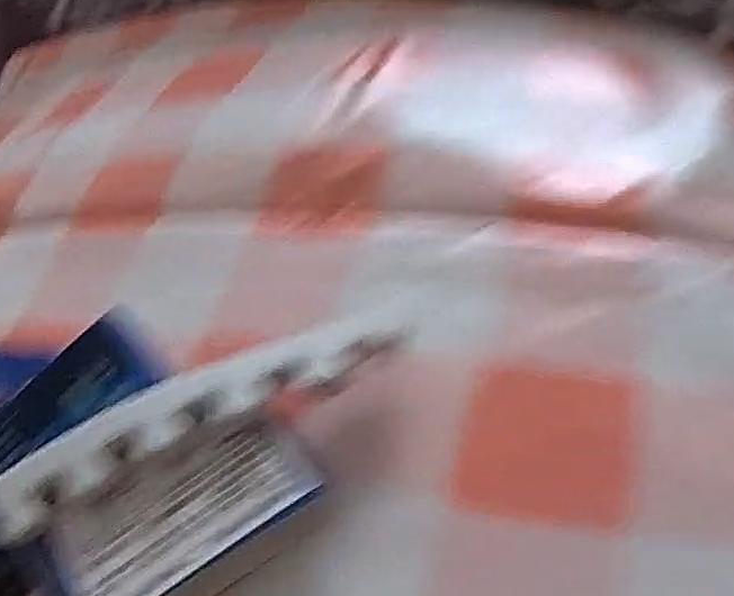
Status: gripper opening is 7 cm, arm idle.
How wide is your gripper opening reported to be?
My gripper opening is reported as 7 cm.
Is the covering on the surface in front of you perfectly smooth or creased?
It is creased, with visible folds and wrinkles.
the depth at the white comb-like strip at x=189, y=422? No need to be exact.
It's roughly 8 inches from the lens.
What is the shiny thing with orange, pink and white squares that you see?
A checked tablecloth
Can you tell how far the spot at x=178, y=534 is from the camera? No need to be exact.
8 inches or so.
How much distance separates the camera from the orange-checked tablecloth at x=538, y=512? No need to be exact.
The depth is 8 inches.
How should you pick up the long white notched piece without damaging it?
Grip it gently near its middle and lift slowly so it doesn't bend or snap.
